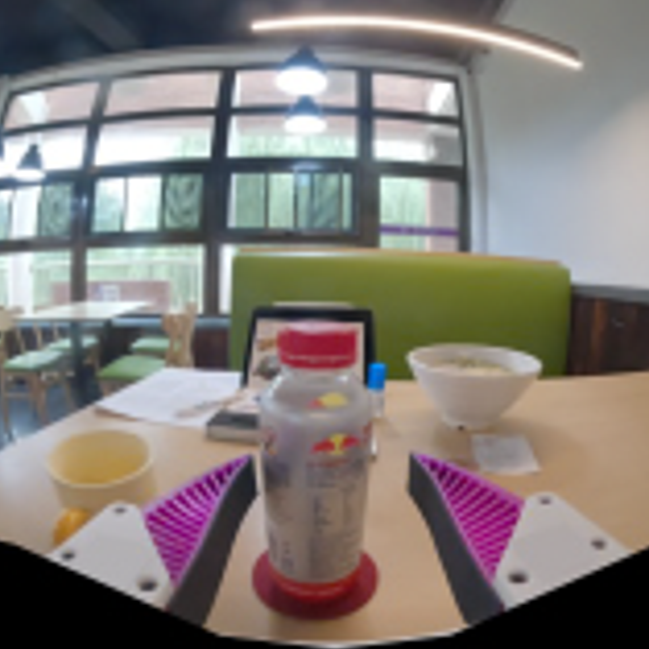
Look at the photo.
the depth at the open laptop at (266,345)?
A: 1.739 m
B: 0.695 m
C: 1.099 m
B
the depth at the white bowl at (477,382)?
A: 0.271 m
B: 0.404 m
B
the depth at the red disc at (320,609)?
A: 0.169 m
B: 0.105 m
A
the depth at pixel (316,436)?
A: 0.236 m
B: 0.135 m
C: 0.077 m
B
